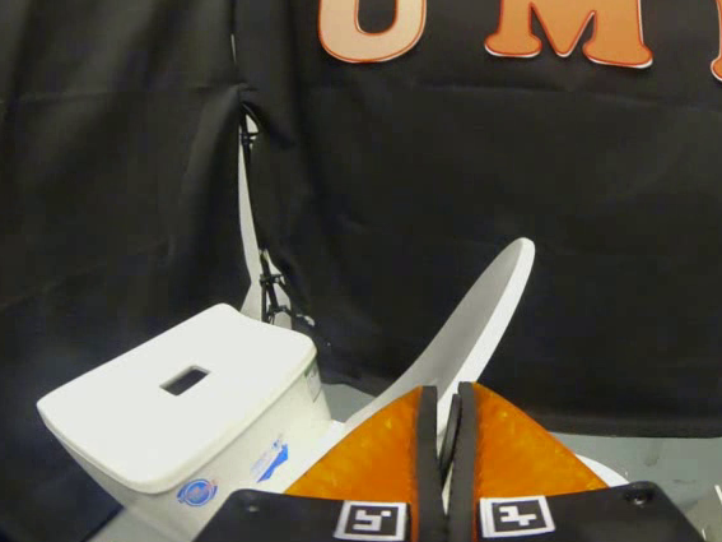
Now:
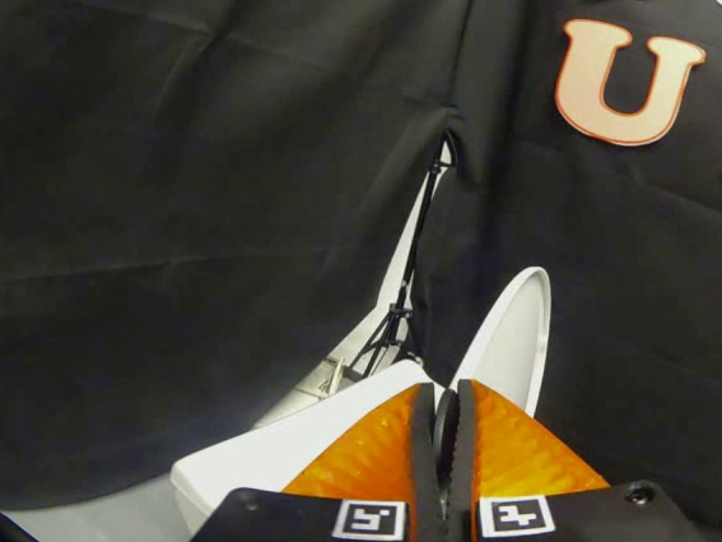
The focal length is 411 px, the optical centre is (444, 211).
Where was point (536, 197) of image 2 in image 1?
[332, 134]
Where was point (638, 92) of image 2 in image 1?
[387, 9]
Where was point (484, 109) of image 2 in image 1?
[274, 72]
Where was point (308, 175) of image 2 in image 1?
[129, 181]
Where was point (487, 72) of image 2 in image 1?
[257, 40]
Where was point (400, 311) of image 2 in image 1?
[270, 278]
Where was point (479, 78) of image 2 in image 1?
[252, 48]
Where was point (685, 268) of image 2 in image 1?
[486, 155]
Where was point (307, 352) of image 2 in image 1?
hidden
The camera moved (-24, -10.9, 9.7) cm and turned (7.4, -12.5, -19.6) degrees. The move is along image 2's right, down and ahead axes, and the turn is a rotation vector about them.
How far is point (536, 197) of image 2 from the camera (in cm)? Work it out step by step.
Same point in image 1: (332, 134)
Lens distortion: too large to triangulate
Depth by eye ≈ 108.4 cm
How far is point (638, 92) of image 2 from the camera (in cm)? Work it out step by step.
Same point in image 1: (387, 9)
Lens distortion: too large to triangulate
Depth by eye ≈ 90.7 cm
